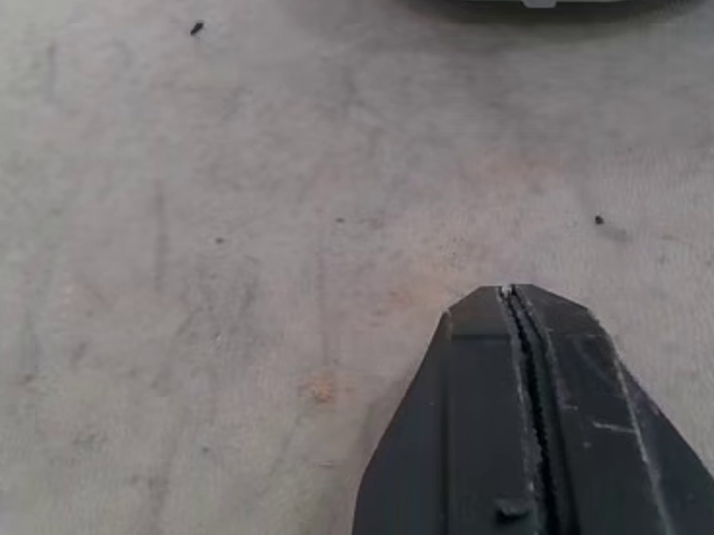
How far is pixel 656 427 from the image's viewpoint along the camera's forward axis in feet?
0.223

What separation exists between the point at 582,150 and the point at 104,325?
70 millimetres

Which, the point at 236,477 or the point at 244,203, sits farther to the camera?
the point at 244,203

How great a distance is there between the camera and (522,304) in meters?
0.090

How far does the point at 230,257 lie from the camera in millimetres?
109

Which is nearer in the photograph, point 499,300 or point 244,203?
point 499,300

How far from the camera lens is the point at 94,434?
0.310 ft

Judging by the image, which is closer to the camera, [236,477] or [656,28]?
[236,477]

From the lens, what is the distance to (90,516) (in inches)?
3.47

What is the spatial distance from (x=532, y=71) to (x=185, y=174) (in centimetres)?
5.7

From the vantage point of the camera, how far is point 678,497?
0.061 metres

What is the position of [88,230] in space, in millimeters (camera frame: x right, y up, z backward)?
(-39, 5, -117)

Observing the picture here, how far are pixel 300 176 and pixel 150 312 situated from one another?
0.096ft

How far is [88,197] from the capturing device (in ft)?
0.399

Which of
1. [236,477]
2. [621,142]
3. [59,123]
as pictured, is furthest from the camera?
[59,123]

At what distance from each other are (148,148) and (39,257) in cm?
2.4

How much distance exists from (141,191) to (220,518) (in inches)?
2.19

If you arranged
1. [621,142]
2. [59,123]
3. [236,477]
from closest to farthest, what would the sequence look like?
[236,477]
[621,142]
[59,123]

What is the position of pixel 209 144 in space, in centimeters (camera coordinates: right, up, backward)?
(-2.3, 2.0, -12.5)

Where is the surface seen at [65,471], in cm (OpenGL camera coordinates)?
(-3.3, -2.3, -9.2)

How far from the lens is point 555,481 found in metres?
0.061

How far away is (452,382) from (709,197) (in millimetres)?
50

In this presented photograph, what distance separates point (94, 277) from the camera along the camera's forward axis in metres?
0.111
